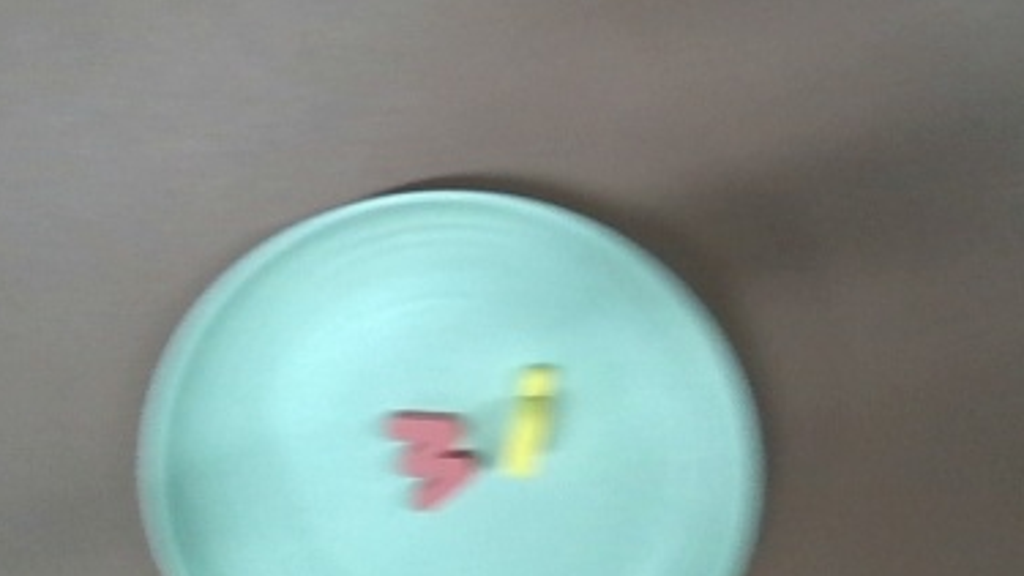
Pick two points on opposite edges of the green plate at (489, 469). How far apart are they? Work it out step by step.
Actual span ≈ 20.3 cm
Edges: (140, 469), (760, 469)
Span in the image = 760 - 140 = 620 px
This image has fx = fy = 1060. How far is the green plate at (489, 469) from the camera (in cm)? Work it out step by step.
Distance = focal length × actual span / span in the image = 1060 × 20.3 / 620 = 34.7 cm
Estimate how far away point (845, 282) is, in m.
0.361
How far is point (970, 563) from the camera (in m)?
0.388
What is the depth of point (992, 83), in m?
0.346
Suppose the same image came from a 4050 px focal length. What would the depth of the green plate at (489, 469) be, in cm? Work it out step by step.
Distance = focal length × actual span / span in the image = 4050 × 20.3 / 620 = 132.6 cm
